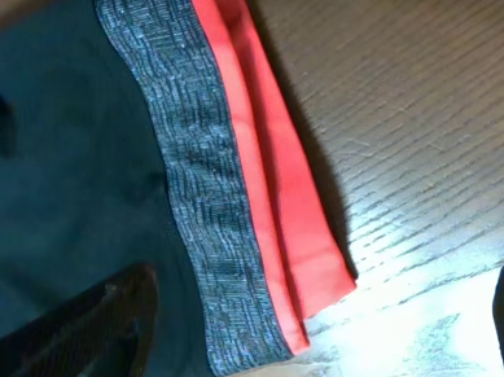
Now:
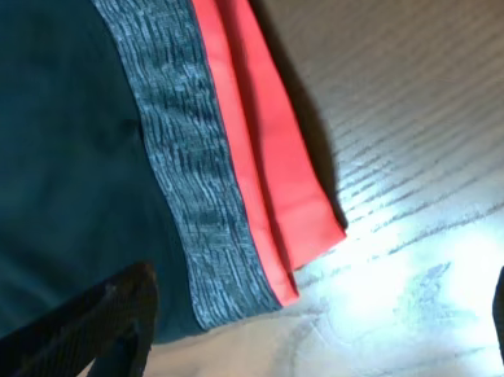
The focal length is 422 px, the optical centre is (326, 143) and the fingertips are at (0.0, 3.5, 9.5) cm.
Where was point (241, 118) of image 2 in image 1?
[261, 175]
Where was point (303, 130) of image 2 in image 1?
[319, 186]
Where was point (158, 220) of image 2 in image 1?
[178, 269]
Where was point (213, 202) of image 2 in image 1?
[231, 254]
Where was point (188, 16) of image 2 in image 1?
[215, 81]
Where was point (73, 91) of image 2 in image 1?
[103, 144]
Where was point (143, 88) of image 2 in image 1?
[170, 145]
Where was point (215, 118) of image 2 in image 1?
[237, 174]
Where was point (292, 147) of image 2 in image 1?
[307, 202]
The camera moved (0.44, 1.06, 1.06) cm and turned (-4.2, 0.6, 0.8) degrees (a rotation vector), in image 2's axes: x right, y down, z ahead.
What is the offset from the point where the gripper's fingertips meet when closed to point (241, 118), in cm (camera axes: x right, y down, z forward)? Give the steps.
Match in image 1: (261, 175)
Lens distortion: small
With the camera's turn undone = (261, 175) rotated by (4.2, -0.6, -0.8) degrees = (257, 145)
Parallax in y = 145 - 118 = 27 px
Pixels from centre = 145 - 143 = 2 px
Depth = (focal length × move down - pixels from centre × move ahead) / parallax = (422 × 1.06 - 2 × 1.06) / 27 = (447.32 - 2.12) / 27 = 445.2 / 27 = 16.5 cm
Right of the camera = (x - centre x) × depth / focal length = (241 - 326) × 16.5 / 422 = -3.3 cm
Down from the camera = (y - centre y) × depth / focal length = (118 - 143) × 16.5 / 422 = -1.0 cm
From the fingertips = (right, down, depth) - fingertips = (-3.3, -1.0, 16.5) - (0.0, 3.5, 9.5) = (-3.3, -4.5, 7.0) cm
Between the fingers? no
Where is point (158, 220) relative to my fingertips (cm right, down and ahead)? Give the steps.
Match in image 1: (178, 269)
Lens distortion: small
With the camera's turn undone = (178, 269) rotated by (4.2, -0.6, -0.8) degrees = (177, 238)
Parallax in x = 177 - 158 = 19 px
Pixels from centre = 177 - 326 = -149 px
Depth = (focal length × move right - pixels from centre × move ahead) / parallax = (422 × 0.44 - (-149) × 1.06) / 19 = (185.68 - (-157.94)) / 19 = 343.62 / 19 = 18.1 cm
Right of the camera = (x - centre x) × depth / focal length = (158 - 326) × 18.1 / 422 = -7.2 cm
Down from the camera = (y - centre y) × depth / focal length = (220 - 143) × 18.1 / 422 = 3.3 cm
From the fingertips = (right, down, depth) - fingertips = (-7.2, 3.3, 18.1) - (0.0, 3.5, 9.5) = (-7.2, -0.2, 8.6) cm
Between the fingers? no
